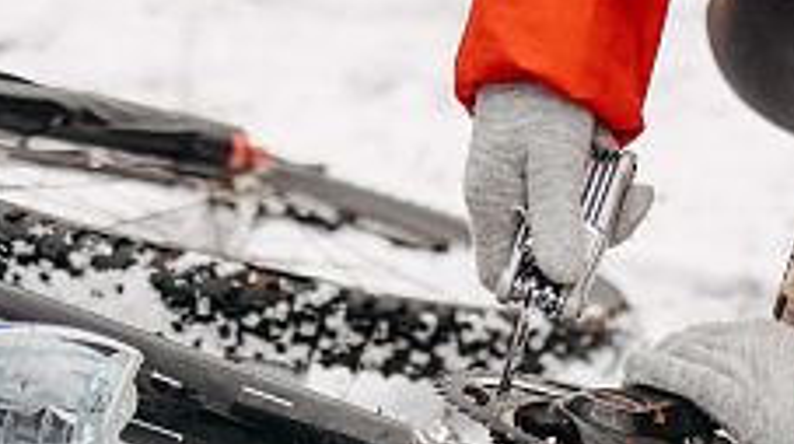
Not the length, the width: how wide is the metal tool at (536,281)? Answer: Approximately 4 cm
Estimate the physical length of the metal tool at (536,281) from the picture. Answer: Approximately 14 cm
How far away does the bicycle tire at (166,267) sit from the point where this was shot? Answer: Approximately 125 cm
